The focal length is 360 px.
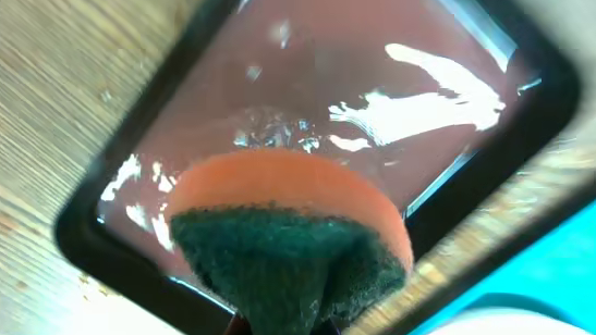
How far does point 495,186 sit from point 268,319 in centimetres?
18.5

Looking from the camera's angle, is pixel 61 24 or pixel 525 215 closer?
pixel 61 24

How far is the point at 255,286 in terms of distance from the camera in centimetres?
6.7

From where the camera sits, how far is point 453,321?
0.27 meters

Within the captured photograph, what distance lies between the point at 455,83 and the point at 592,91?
0.293 feet

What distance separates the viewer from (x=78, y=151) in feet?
0.75

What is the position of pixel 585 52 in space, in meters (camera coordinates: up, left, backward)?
(0.070, -0.174, -0.223)

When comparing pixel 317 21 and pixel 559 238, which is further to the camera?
pixel 559 238

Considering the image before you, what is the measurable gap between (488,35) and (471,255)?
15.2 cm

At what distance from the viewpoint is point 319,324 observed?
0.07m

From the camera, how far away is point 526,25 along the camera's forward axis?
0.648ft

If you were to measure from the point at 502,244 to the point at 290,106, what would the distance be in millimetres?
184

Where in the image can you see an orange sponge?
(291,235)

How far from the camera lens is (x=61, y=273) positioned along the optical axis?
25.6 cm

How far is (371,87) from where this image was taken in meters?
0.22

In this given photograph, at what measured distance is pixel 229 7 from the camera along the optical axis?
20.1 centimetres

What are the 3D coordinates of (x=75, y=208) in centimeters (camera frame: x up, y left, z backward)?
(-2.6, 13.9, -21.3)
